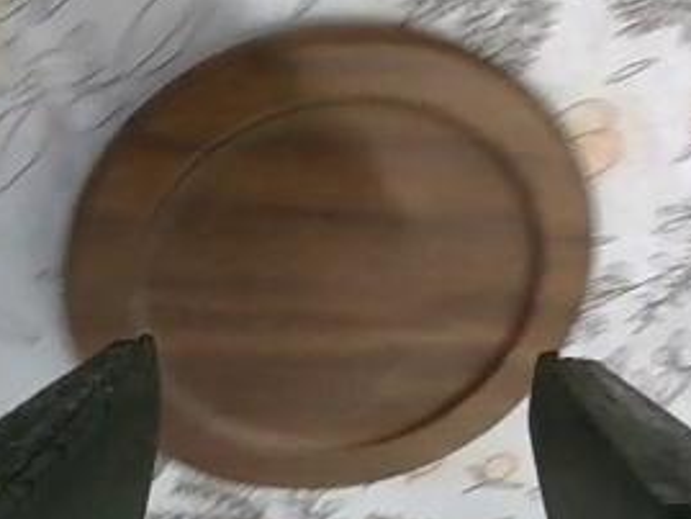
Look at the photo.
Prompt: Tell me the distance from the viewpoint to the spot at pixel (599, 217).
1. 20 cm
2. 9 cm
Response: 1.

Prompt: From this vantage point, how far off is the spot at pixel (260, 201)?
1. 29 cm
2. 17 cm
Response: 2.

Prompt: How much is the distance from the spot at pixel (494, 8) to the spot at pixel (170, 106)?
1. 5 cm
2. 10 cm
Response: 1.

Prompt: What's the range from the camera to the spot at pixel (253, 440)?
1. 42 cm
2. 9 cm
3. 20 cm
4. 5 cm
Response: 3.

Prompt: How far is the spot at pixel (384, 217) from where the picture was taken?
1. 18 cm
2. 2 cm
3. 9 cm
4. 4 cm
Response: 1.

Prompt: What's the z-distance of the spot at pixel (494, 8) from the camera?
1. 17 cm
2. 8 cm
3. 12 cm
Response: 1.

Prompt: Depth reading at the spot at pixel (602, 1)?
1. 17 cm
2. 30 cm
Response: 1.

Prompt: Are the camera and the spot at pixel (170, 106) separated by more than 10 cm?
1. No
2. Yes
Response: 2.

